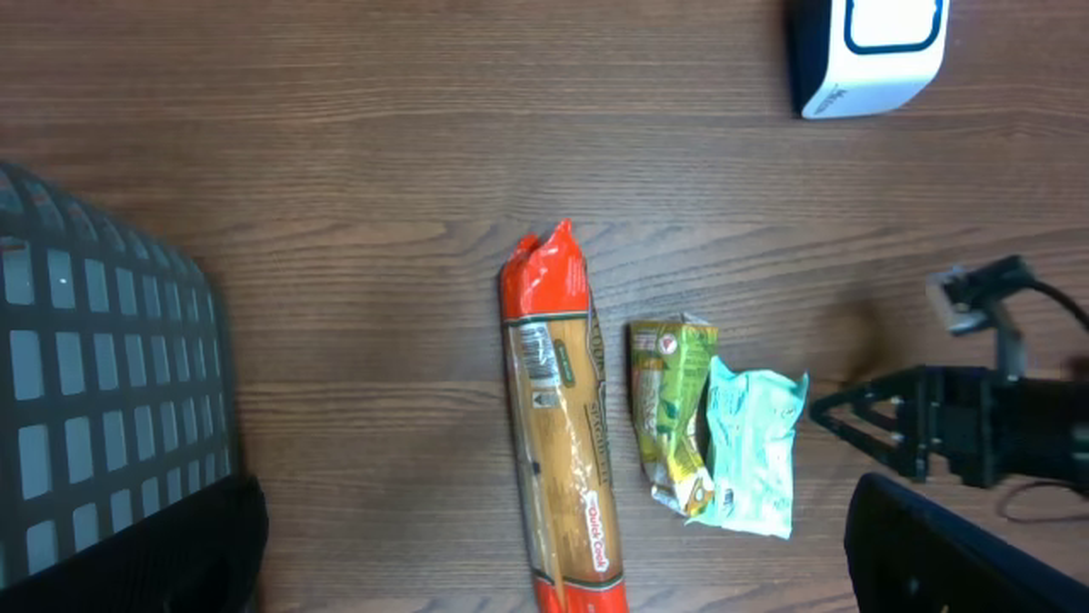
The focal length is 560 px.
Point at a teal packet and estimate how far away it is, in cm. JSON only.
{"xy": [754, 399], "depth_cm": 40.9}
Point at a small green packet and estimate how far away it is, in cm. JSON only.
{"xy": [674, 343], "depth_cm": 37.8}
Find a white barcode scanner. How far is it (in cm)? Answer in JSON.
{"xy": [868, 43], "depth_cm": 39.5}
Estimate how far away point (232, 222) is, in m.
0.420
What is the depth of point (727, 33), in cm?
45.9
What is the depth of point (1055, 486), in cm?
45.0
